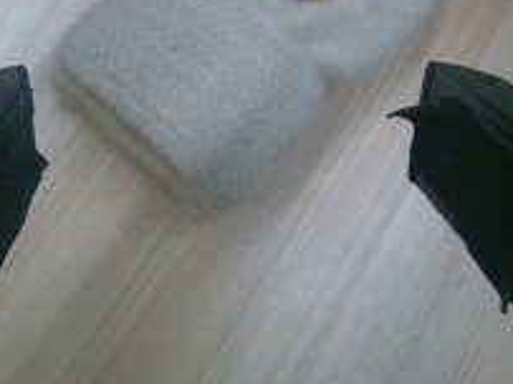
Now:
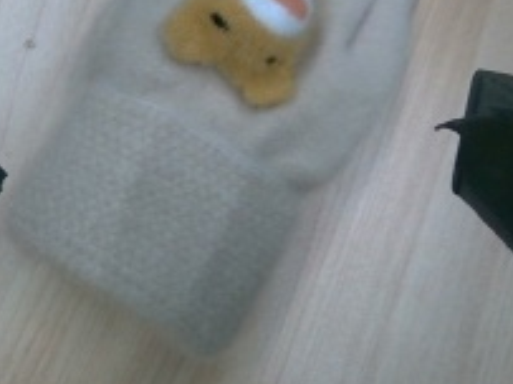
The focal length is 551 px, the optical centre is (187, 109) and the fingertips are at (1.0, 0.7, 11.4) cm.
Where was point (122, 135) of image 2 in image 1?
out of view
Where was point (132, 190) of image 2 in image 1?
[179, 40]
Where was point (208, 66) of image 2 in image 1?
out of view
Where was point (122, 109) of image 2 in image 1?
out of view
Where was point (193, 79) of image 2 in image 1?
out of view
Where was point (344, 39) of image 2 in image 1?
out of view
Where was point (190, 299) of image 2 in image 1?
[214, 147]
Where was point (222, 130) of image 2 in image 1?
[267, 7]
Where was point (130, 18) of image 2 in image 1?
out of view
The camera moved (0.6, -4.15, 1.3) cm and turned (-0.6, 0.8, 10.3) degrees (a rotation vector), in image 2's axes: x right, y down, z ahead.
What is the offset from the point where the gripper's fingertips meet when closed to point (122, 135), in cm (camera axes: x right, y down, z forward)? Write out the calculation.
In image 1: out of view, so can't triangulate
Depth by eye ≈ 14.7 cm
Right of the camera = (x - centre x) * depth / focal length = (122 - 187) * 14.7 / 551 = -1.7 cm
Down from the camera = (y - centre y) * depth / focal length = (135 - 109) * 14.7 / 551 = 0.7 cm
From the fingertips = (right, down, depth) - fingertips = (-1.7, 0.7, 14.7) - (1.0, 0.7, 11.4) = (-2.7, 0.0, 3.3) cm
Would closing now pinch that exact spot? no
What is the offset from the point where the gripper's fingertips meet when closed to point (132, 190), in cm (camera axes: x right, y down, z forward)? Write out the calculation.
In image 1: (179, 40)
Lens distortion: small
Corrected for the turn = (179, 40) rotated by (0.6, -0.8, -10.3) degrees = (159, 37)
Disparity in y = 37 - 190 = -153 px
Pixels from centre = 37 - 109 = -72 px
Depth = (focal length * move down - pixels from centre * move ahead) / disparity = (551 * (-4.15) - (-72) * 1.3) / (-153) = (-2286.65 - (-93.6)) / (-153) = -2193.05 / (-153) = 14.3 cm
Right of the camera = (x - centre x) * depth / focal length = (132 - 187) * 14.3 / 551 = -1.4 cm
Down from the camera = (y - centre y) * depth / focal length = (190 - 109) * 14.3 / 551 = 2.1 cm
From the fingertips = (right, down, depth) - fingertips = (-1.4, 2.1, 14.3) - (1.0, 0.7, 11.4) = (-2.4, 1.4, 2.9) cm
Would closing now pinch that exact spot? no
